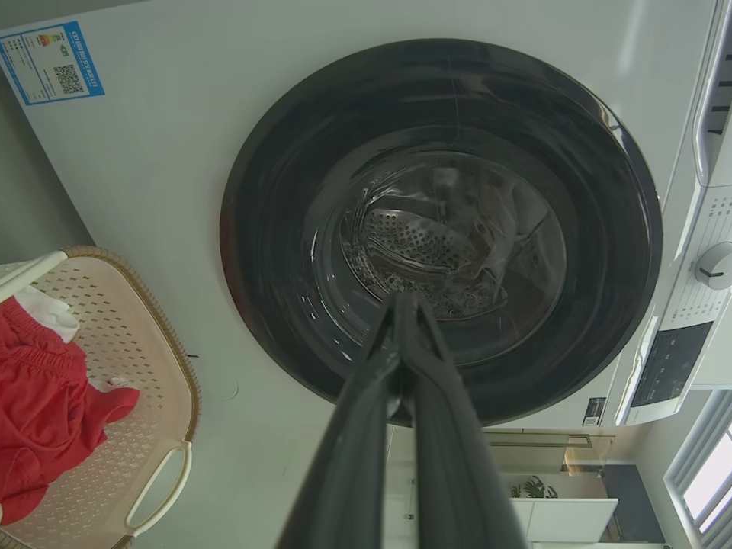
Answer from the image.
* **true distance the spot at pixel (225, 120) to the spot at pixel (349, 120):** 13.4 cm
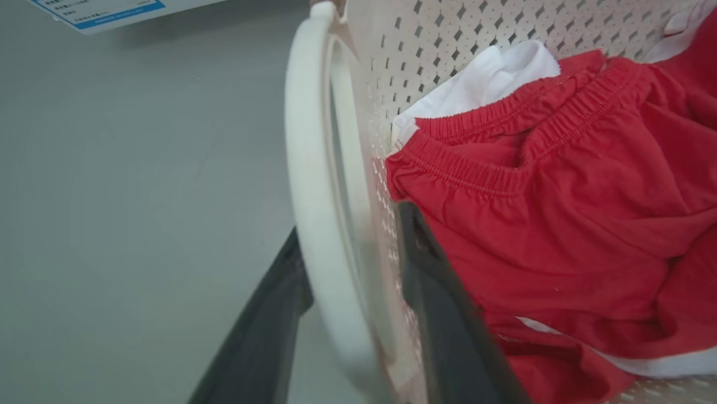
* **true distance the spot at pixel (599, 169) to the spot at pixel (110, 128):** 32.2 cm
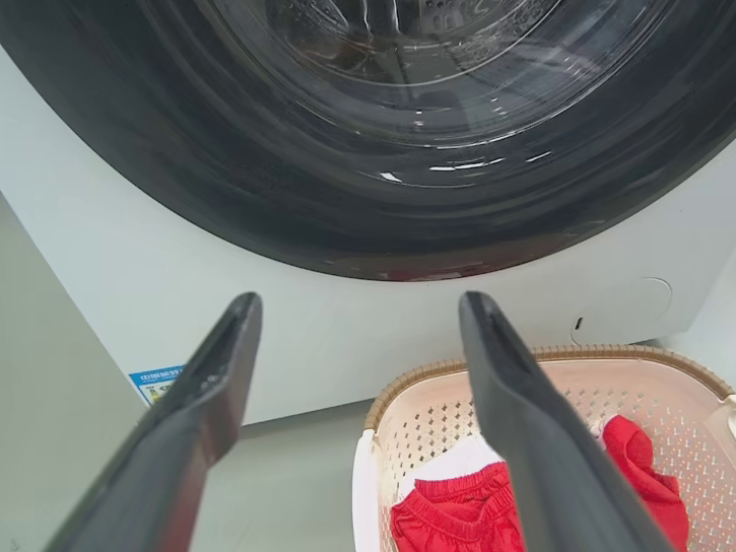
* **true distance the spot at pixel (50, 176) to the spot at pixel (315, 534):** 38.4 cm
